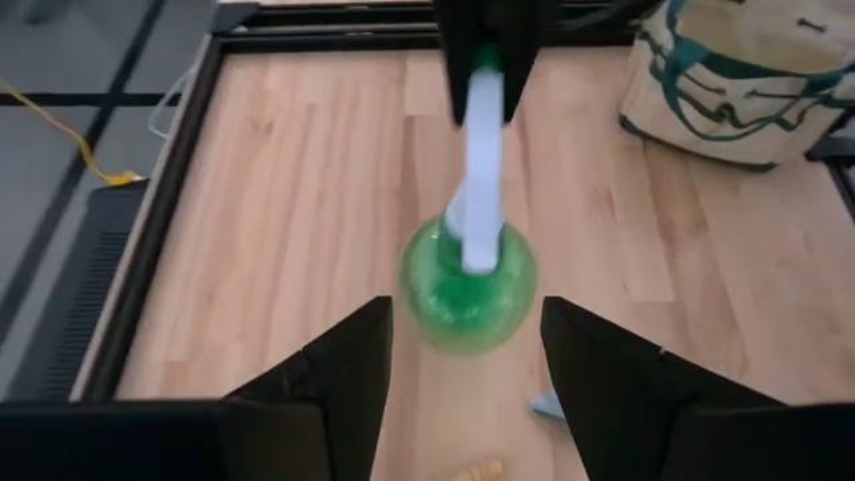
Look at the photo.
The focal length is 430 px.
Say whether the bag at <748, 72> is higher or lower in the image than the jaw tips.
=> higher
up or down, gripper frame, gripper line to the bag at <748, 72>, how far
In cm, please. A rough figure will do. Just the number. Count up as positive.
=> 7
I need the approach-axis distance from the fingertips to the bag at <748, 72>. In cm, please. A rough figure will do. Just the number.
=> 30
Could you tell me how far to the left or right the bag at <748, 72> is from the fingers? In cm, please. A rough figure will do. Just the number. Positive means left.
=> -26
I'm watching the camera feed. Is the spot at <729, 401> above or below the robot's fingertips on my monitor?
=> below
